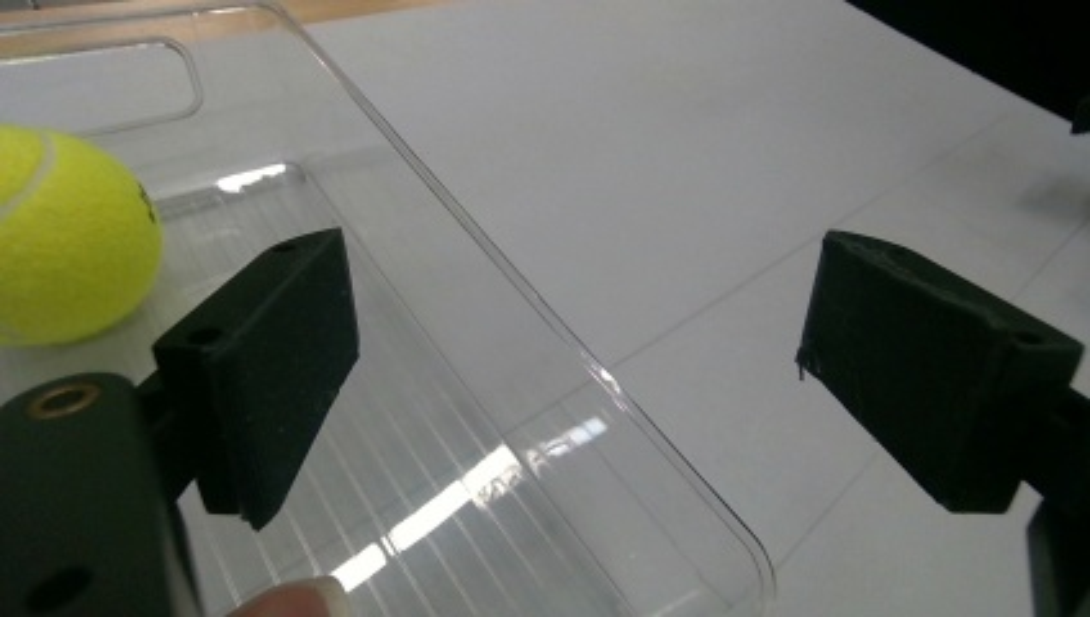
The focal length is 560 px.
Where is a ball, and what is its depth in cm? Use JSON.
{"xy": [62, 237], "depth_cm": 15.4}
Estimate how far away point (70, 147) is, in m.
0.163
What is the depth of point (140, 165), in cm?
24.8
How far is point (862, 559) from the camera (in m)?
0.197
